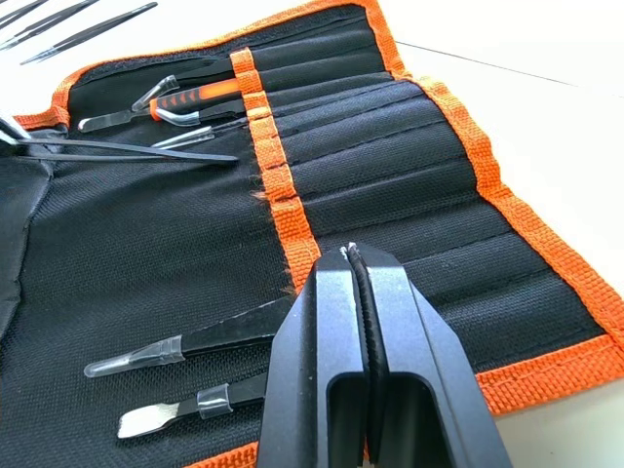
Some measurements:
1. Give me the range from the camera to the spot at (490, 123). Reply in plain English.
It's 14.9 cm away.
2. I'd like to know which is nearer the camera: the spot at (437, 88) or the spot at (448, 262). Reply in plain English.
The spot at (448, 262), by the look of it.
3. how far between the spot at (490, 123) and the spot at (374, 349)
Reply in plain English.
12.2 cm
